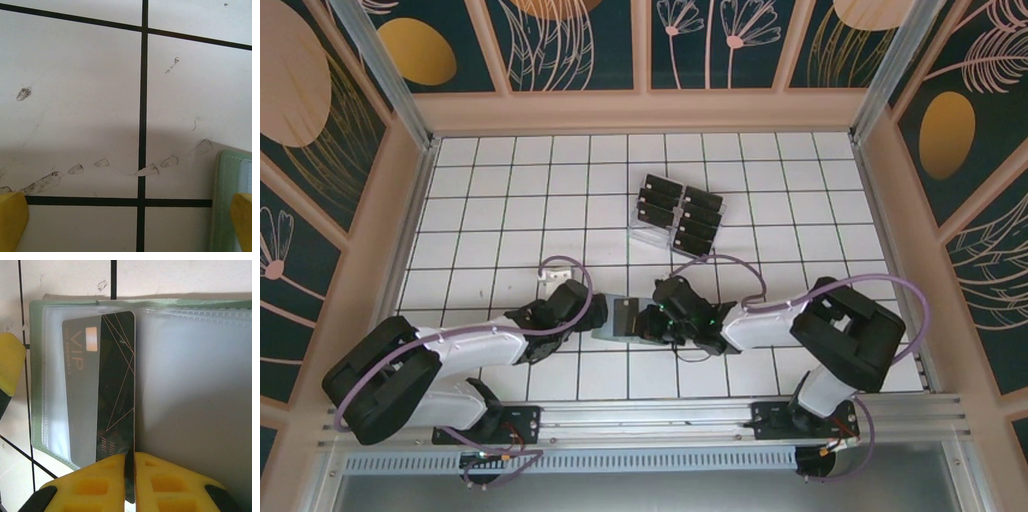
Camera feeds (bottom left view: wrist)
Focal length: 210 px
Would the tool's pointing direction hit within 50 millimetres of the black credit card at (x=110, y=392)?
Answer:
Yes
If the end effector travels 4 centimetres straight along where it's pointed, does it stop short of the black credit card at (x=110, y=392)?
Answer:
No
